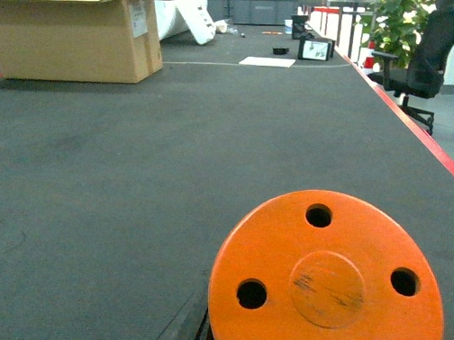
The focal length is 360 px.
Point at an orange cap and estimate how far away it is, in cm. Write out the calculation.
Pixel: (326, 296)
Opposite edges: (209, 299), (440, 299)
Size in the image = 440 − 209 = 231 px
Real size ≈ 4.4 cm
Distance from the camera = focal length × real size / size in the image = 360 × 4.4 / 231 = 6.9 cm
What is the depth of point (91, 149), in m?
0.707
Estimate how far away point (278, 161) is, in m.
0.682
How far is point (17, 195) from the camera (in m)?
0.552
